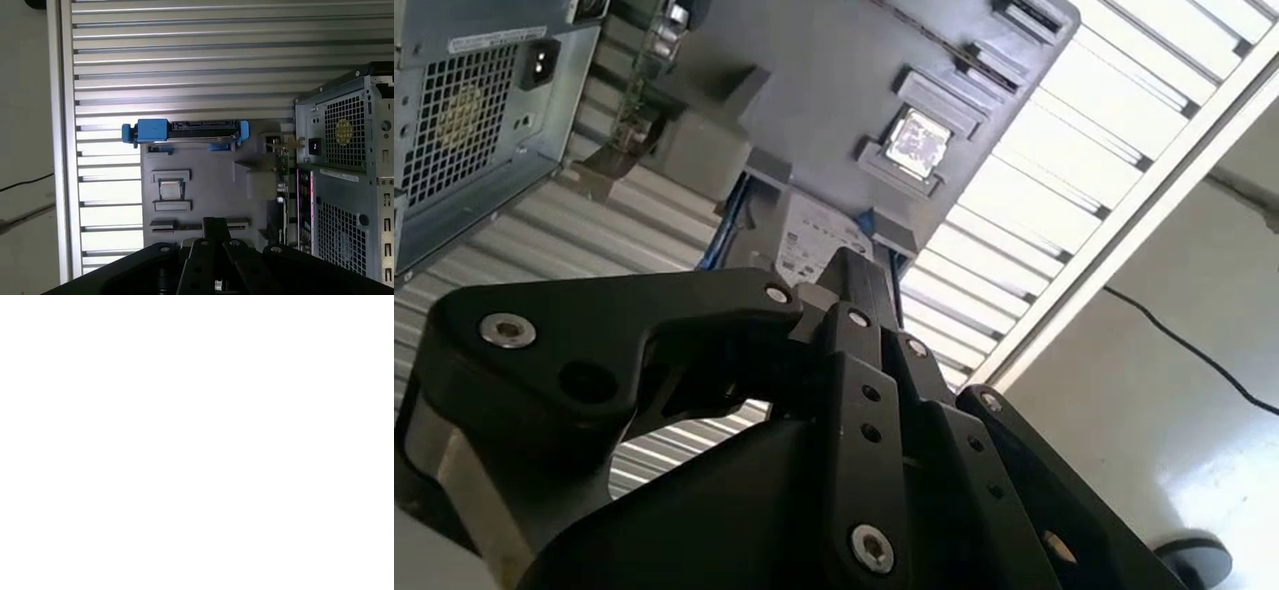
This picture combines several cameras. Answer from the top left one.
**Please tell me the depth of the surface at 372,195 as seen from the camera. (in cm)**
21.5 cm

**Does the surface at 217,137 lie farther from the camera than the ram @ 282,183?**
no

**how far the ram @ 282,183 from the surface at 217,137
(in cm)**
13.2 cm

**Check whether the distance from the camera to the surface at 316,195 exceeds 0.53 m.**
no

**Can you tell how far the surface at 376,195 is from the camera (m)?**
0.210 m

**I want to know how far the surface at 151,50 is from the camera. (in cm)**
37.6 cm

